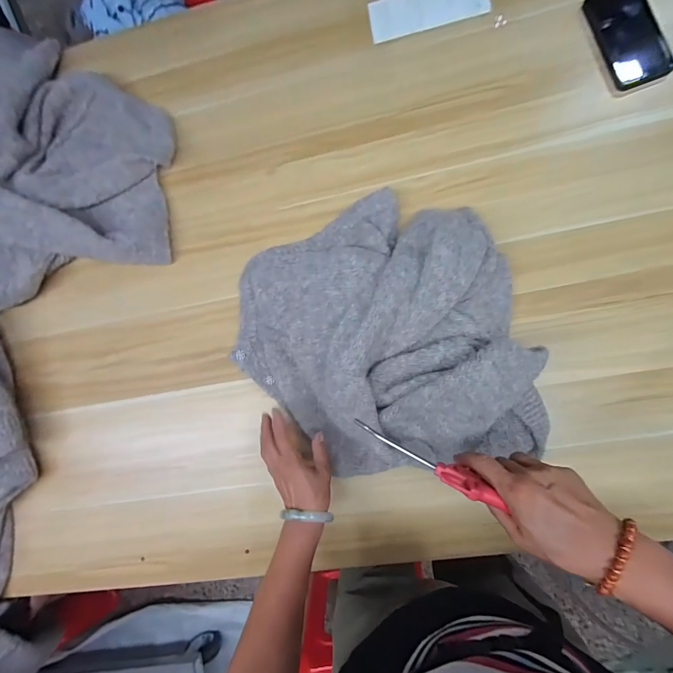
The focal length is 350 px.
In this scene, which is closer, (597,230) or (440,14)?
(597,230)

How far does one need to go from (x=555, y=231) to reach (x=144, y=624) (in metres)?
1.58

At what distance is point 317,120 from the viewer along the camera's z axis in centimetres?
65.0

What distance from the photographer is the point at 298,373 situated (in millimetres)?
548

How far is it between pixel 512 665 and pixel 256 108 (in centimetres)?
82.5

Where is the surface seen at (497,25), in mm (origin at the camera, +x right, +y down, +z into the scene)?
(257, -499, 596)

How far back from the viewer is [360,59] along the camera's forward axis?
24.88 inches

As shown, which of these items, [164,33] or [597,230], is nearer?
[597,230]

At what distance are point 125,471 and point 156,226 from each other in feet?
1.37

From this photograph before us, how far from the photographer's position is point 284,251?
57.6 cm

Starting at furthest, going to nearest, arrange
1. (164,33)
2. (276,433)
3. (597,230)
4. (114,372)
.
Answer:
1. (164,33)
2. (114,372)
3. (597,230)
4. (276,433)

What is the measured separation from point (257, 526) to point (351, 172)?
0.61 m

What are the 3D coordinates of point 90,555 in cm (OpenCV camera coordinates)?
(-38.8, 34.5, 53.3)

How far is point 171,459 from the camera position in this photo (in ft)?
1.96

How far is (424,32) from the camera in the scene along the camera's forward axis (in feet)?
2.01

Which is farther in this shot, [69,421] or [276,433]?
[69,421]

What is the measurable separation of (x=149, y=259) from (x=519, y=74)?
26.21 inches

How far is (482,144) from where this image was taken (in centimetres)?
59.7

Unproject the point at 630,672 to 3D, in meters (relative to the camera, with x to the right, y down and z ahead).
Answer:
(0.847, 0.971, 1.014)

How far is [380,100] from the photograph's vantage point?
0.64 metres

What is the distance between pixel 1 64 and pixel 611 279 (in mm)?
1083

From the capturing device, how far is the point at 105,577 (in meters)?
0.53

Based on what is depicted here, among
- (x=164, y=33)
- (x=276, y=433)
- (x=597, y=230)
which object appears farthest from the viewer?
(x=164, y=33)
